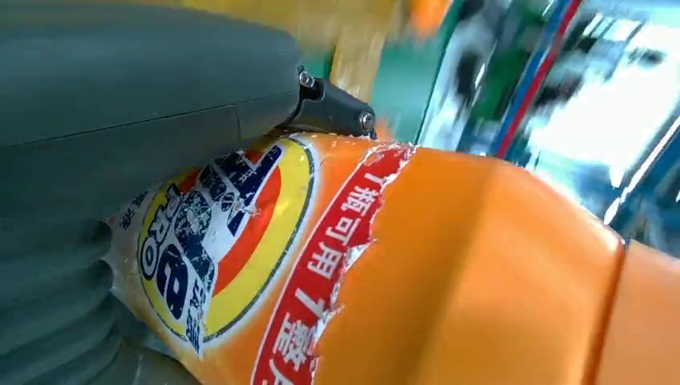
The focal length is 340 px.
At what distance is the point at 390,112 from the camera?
2.364ft

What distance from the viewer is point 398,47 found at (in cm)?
62.1
